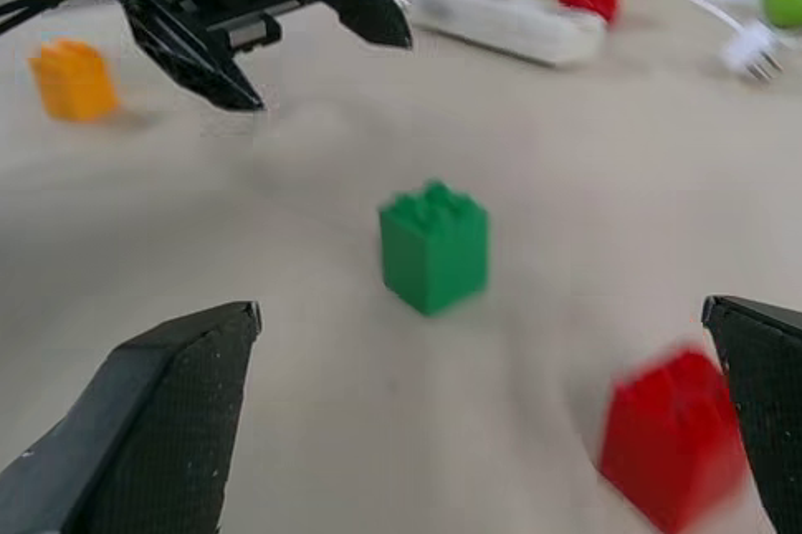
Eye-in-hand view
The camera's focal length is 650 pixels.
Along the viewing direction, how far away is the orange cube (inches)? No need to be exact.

About 16 inches.

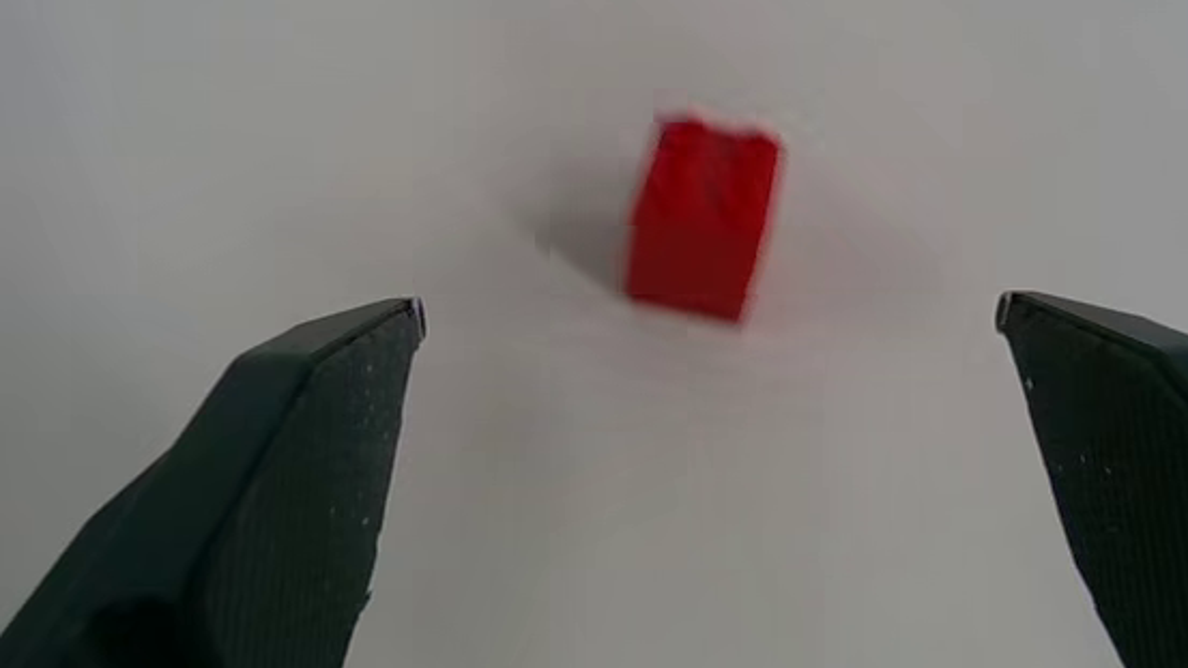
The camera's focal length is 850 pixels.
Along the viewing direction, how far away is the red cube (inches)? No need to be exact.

About 7 inches.

